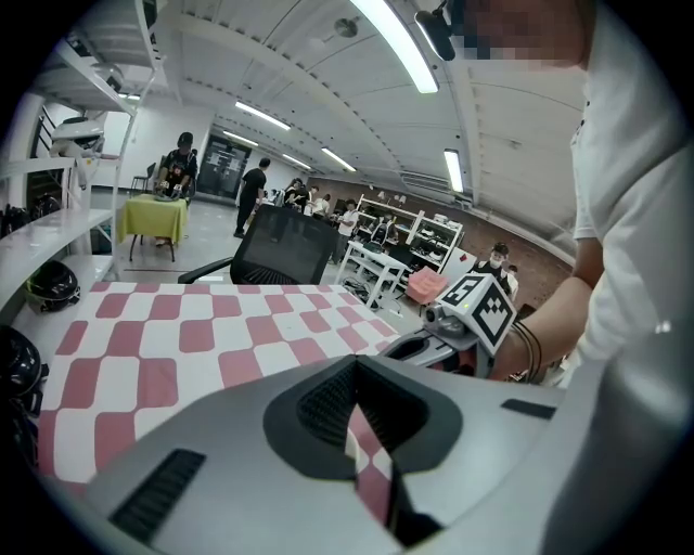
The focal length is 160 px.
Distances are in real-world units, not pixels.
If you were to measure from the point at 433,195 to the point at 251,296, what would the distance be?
4.625 meters

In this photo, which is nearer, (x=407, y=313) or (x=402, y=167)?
(x=407, y=313)

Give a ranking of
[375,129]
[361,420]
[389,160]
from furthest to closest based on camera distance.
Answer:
1. [389,160]
2. [375,129]
3. [361,420]

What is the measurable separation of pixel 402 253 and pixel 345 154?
321.3 cm

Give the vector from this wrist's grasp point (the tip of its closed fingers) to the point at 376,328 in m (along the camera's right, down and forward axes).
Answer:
(0.079, 0.115, 0.403)

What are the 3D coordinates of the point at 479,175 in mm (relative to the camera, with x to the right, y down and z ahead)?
(2317, -1829, 2190)

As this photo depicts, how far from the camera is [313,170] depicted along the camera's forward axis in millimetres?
5019

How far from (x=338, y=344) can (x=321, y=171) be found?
603.1cm

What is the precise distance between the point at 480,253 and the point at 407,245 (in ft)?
5.854

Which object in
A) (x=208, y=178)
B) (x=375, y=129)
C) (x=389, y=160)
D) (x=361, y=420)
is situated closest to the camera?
(x=361, y=420)

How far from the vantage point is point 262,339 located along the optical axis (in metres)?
0.297

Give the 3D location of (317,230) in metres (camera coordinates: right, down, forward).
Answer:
(-0.174, -0.248, 0.840)

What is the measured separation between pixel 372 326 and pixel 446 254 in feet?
11.945

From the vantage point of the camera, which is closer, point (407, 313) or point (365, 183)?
point (407, 313)

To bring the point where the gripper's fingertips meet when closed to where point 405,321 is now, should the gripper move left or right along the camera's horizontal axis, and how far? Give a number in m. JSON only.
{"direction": "right", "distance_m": 0.861}

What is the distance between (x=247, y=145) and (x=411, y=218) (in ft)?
19.980

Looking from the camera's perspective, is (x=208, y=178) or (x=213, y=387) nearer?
(x=213, y=387)

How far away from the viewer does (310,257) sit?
827 millimetres

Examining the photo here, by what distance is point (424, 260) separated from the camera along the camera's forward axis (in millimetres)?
3849

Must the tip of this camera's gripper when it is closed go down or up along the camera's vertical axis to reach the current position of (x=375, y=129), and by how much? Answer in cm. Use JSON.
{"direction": "up", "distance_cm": 284.1}

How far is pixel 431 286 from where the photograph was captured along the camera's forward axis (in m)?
3.074

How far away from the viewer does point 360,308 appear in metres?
0.603

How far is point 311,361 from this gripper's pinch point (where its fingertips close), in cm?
24.1

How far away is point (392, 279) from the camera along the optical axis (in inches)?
90.53

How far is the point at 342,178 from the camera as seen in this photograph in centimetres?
495.0

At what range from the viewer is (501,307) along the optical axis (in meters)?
0.147

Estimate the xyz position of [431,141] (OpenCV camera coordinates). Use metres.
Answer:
(1.361, -2.289, 2.123)
